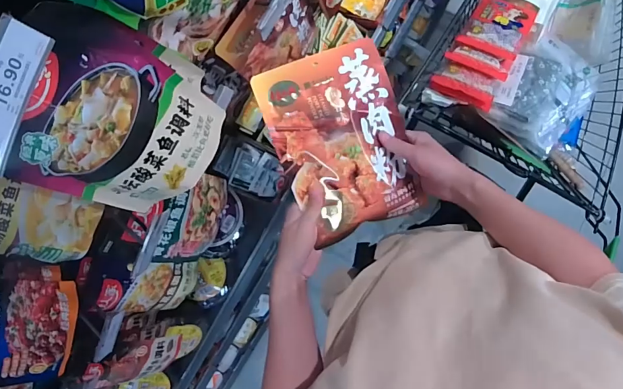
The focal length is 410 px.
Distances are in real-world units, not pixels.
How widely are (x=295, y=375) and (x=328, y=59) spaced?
0.439m

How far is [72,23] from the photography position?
26.8 centimetres

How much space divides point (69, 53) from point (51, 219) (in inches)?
9.76

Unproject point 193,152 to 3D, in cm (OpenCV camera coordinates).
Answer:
(-12.7, -4.3, 42.5)

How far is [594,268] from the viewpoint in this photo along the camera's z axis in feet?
1.245

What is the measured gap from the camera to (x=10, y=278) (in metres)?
0.429

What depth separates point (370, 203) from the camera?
0.583 meters

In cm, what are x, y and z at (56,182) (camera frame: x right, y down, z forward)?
(-26.5, -0.4, 36.4)

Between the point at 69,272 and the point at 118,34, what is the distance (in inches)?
18.05

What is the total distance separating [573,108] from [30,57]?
3.442 feet

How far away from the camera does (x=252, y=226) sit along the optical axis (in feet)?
3.151

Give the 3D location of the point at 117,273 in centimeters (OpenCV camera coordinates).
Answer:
(-31.4, 13.8, 60.5)

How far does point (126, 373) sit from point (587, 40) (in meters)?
1.321

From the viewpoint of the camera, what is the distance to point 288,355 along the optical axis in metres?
0.530

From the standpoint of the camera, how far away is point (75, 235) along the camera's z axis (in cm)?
47.7

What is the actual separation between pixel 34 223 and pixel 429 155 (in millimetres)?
524

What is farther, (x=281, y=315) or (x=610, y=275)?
(x=281, y=315)

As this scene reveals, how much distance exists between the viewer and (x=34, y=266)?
1.595ft

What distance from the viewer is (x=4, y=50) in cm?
18.3
